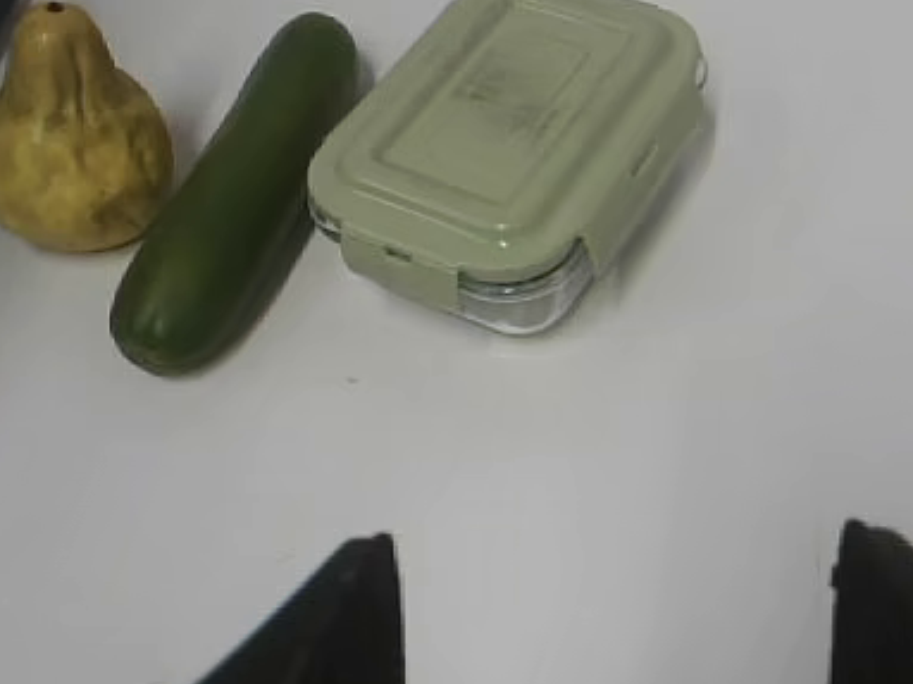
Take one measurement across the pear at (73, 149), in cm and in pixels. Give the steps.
True span ≈ 7.3 cm
Edge pixels: (29, 244), (114, 63)
Span in pixels = sqrt((114 - 29)^2 + (244 - 63)^2) = 200 px
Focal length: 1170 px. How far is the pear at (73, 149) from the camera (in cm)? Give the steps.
Distance = focal length * true span / span in pixels = 1170 * 7.3 / 200 = 42.7 cm
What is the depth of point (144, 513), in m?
0.389
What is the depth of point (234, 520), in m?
0.386
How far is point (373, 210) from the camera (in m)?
0.384
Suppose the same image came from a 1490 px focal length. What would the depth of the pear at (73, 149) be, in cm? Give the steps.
Distance = focal length * true span / span in pixels = 1490 * 7.3 / 200 = 54.4 cm
